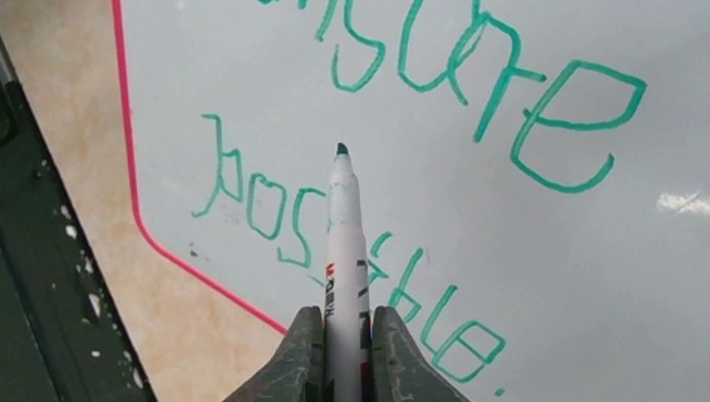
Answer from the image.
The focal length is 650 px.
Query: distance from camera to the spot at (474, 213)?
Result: 27.5 cm
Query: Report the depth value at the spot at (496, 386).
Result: 31.7 cm
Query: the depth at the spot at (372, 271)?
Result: 32.9 cm
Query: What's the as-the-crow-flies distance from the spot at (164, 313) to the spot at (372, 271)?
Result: 20.0 cm
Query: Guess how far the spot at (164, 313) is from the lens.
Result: 45.9 cm
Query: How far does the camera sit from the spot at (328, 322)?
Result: 12.4 cm
